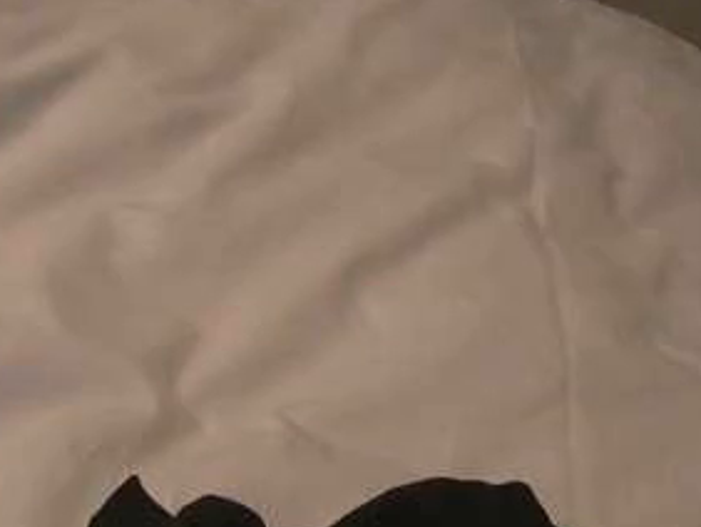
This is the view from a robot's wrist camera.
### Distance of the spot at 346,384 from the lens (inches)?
about 16.4 in

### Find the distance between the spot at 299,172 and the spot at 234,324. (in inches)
about 6.3 in

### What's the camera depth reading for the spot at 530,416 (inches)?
about 17.5 in

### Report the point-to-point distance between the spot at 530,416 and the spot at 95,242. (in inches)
about 8.1 in

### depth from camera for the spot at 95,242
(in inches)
about 16.8 in

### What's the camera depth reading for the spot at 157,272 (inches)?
about 17.0 in

